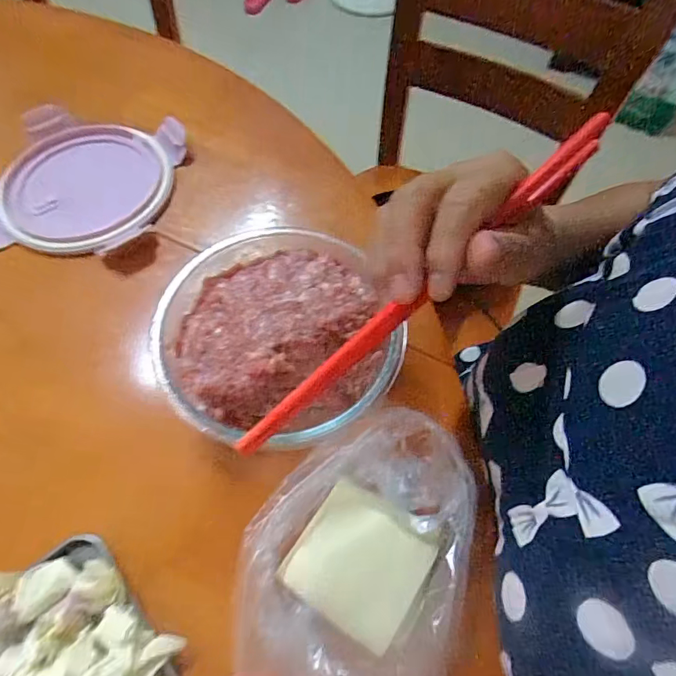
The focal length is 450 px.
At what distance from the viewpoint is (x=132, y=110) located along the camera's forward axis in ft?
1.729

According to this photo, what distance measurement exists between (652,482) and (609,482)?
18 millimetres

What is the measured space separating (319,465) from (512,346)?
15.0 centimetres

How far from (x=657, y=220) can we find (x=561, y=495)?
0.172 meters

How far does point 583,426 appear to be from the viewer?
23.6 cm

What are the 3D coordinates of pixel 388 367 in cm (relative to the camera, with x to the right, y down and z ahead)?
(3.3, 1.9, 28.9)

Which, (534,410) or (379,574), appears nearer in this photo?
(534,410)

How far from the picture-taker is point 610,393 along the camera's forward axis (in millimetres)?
231

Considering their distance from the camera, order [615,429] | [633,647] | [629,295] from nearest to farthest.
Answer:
[633,647] → [615,429] → [629,295]

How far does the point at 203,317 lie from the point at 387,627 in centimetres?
23.2

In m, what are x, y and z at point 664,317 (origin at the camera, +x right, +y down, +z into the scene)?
(0.164, -0.010, 0.225)

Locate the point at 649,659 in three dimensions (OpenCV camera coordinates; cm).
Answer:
(12.4, 12.8, 18.0)

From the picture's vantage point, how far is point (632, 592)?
193 mm

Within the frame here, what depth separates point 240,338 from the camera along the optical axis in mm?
309

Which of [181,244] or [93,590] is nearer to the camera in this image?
[93,590]

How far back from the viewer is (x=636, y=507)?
0.206 metres

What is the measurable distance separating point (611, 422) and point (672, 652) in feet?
0.313

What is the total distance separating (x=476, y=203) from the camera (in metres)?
0.204

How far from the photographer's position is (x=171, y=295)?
1.053ft

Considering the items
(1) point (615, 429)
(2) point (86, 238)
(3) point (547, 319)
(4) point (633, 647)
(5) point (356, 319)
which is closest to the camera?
(4) point (633, 647)

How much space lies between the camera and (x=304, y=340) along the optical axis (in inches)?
12.12

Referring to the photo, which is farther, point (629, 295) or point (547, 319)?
point (547, 319)

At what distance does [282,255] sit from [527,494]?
232 millimetres
